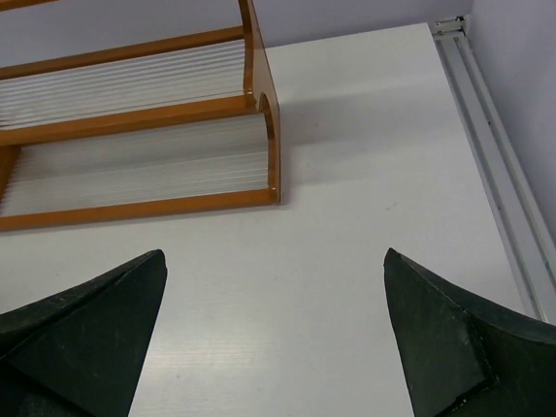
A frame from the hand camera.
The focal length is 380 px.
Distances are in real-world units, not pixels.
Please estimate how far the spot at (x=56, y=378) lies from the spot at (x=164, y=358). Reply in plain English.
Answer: Estimated: 417 mm.
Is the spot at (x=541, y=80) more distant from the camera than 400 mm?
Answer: Yes
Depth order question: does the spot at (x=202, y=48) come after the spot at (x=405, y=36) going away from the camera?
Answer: No
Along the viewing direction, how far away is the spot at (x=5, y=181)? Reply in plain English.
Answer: Its depth is about 654 mm.
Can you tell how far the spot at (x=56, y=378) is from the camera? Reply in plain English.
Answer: About 82 mm.
